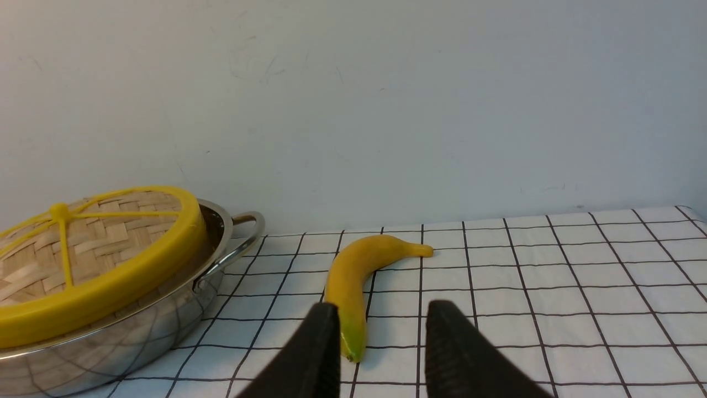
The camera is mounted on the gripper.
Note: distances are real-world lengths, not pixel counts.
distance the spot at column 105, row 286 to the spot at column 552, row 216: 46.7 centimeters
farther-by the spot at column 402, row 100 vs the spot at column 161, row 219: 10.1 centimeters
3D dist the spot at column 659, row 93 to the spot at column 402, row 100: 26.8 centimeters
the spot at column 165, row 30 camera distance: 53.5 centimeters
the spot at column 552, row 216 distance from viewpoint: 58.7 centimeters
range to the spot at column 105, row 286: 37.5 centimeters
